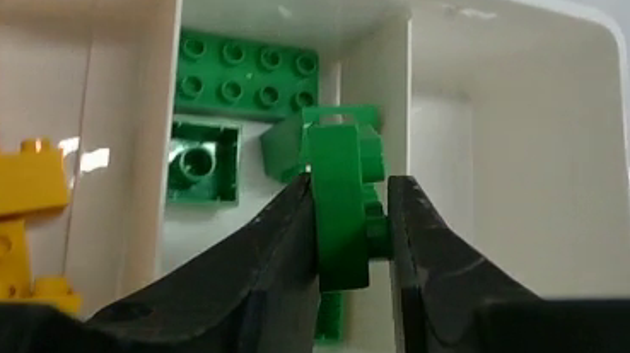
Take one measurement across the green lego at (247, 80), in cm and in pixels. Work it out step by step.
True size ≈ 3.3 cm
Endpoints: (244, 117), (251, 42)
Size in pixels = √((251 − 244)² + (117 − 42)²) = 75 px
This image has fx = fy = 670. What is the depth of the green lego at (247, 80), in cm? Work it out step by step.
Distance = focal length × true size ÷ size in pixels = 670 × 3.3 ÷ 75 = 29.5 cm
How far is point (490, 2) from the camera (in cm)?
25.5
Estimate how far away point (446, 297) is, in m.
0.080
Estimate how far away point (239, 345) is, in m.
0.078
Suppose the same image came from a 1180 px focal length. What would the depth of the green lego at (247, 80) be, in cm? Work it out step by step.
Distance = focal length × true size ÷ size in pixels = 1180 × 3.3 ÷ 75 = 51.9 cm
